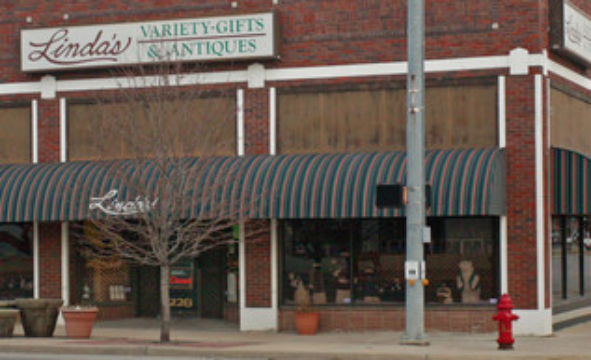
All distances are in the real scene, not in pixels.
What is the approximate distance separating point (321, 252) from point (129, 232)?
4.32 metres

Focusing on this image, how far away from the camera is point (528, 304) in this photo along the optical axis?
2487cm

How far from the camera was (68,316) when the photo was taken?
81.8 feet

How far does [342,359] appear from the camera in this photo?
21.1m

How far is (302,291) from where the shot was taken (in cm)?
2654

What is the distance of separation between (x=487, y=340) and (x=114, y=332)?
739 cm

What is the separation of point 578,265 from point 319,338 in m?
7.04

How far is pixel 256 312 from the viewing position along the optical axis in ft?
87.6

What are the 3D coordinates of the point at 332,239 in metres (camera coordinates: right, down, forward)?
(0.74, 1.18, 26.28)

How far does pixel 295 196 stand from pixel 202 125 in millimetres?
2800

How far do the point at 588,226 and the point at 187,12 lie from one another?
10.2 metres

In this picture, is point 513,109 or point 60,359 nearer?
point 60,359

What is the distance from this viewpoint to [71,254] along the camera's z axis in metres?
28.5

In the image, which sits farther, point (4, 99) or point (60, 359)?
point (4, 99)

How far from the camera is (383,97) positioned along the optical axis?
2593 cm

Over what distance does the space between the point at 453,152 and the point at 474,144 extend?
0.45 metres

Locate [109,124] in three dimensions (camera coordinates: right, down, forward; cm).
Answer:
(-388, -117, 2761)

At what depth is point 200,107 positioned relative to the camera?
27.2m

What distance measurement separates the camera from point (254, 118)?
26.8m

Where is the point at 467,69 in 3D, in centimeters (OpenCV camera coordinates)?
(327, -210, 2525)

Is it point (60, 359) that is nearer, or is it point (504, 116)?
point (60, 359)
